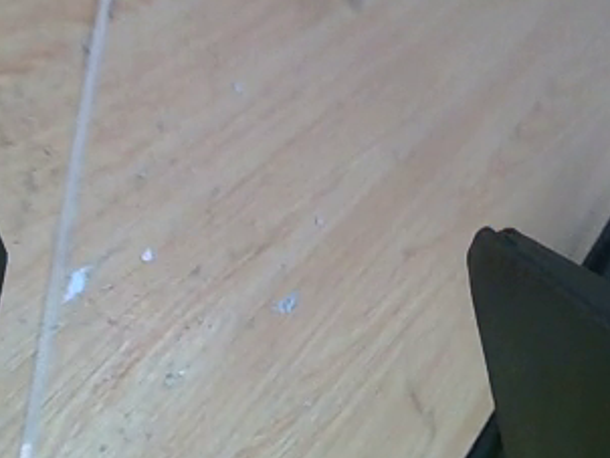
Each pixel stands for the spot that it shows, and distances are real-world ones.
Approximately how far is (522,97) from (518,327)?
0.454m

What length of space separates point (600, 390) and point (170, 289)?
10.34 inches

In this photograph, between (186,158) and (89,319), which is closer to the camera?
(89,319)

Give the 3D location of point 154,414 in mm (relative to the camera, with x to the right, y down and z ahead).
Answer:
(-65, 79, 340)

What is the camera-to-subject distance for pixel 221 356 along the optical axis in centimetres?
36.6

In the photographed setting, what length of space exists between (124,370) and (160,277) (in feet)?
0.137

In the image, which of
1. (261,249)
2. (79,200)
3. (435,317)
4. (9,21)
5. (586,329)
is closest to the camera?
(586,329)

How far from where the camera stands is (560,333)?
0.112m

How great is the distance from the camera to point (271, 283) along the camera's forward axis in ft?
1.275

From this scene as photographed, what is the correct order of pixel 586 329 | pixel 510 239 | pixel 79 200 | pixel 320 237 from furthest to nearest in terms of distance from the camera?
pixel 320 237, pixel 79 200, pixel 510 239, pixel 586 329

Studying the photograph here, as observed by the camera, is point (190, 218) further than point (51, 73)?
Yes

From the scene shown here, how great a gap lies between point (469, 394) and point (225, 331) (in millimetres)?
201

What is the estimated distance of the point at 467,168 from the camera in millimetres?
508

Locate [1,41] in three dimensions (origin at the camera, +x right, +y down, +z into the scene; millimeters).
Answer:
(-116, -72, 289)

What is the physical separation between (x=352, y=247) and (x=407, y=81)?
0.354ft

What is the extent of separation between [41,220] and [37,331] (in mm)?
43

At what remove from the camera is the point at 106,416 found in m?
0.323

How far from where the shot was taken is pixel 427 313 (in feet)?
1.563

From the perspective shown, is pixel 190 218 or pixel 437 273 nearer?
pixel 190 218

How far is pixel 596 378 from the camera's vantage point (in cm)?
10.2

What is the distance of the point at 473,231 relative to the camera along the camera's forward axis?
1.674ft

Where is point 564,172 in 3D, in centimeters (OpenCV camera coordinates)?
(18.7, -4.2, 59.5)

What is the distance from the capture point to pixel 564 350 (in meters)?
0.111
